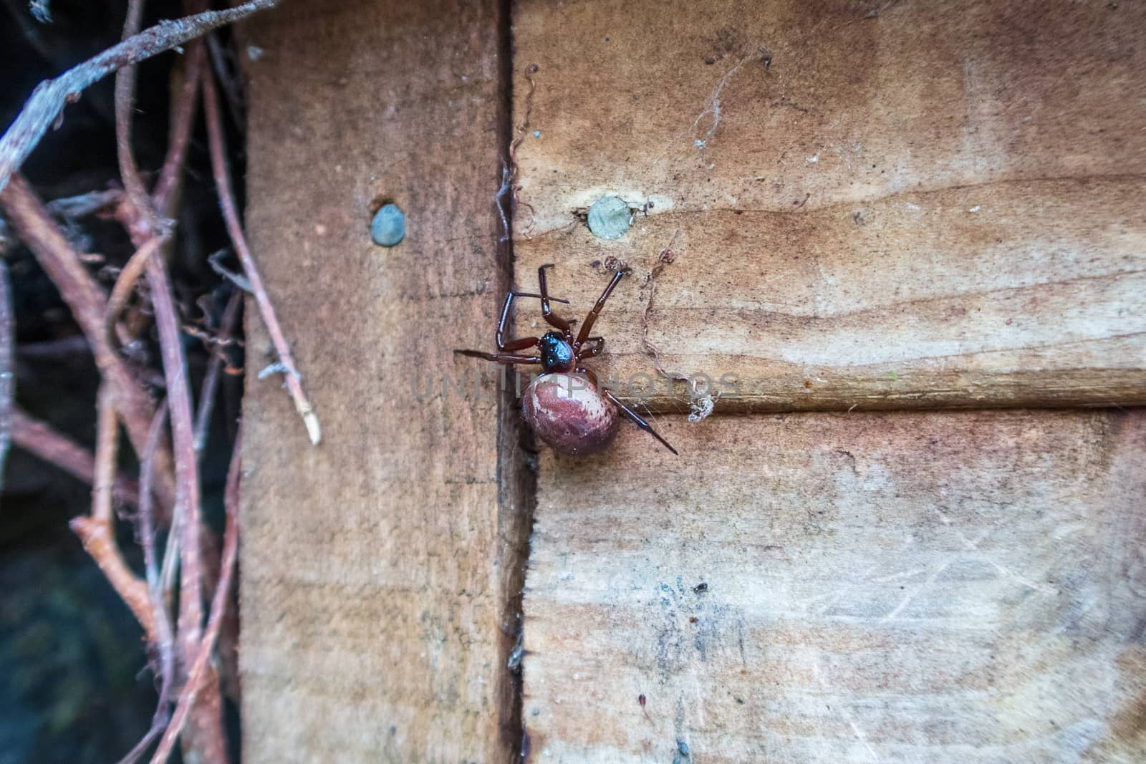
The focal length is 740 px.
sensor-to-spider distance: 89 millimetres
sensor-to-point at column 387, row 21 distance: 91 millimetres
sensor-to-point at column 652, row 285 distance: 82 millimetres
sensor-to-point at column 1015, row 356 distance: 74 millimetres
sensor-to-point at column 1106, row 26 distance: 73 millimetres
